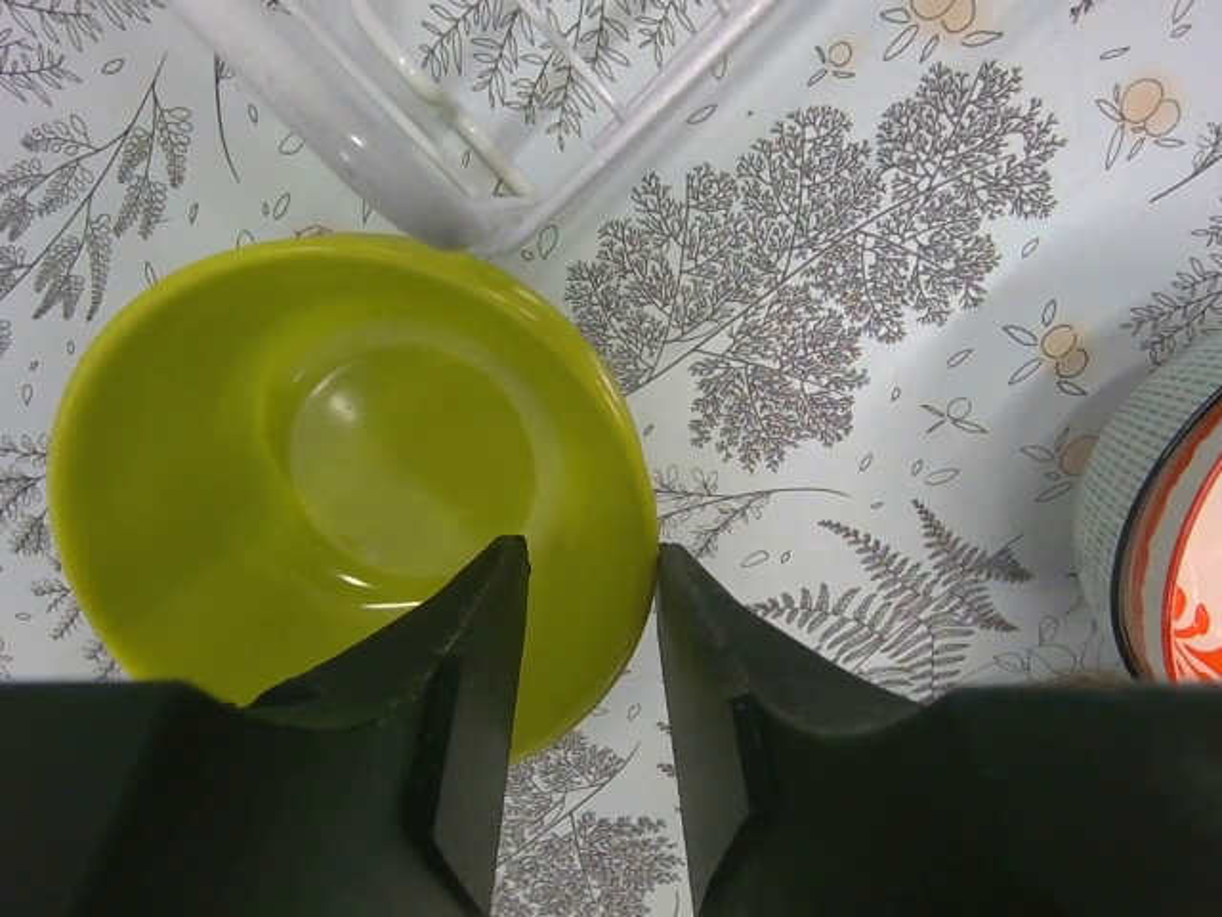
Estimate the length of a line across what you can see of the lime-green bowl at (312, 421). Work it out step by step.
True size ≈ 10.7 cm
Edge pixels: (55, 422), (656, 532)
Size in the image = sqrt((656 - 55)^2 + (532 - 422)^2) = 611 px
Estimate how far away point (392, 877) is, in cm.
6.8
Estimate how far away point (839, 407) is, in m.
0.213
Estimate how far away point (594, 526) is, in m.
0.165
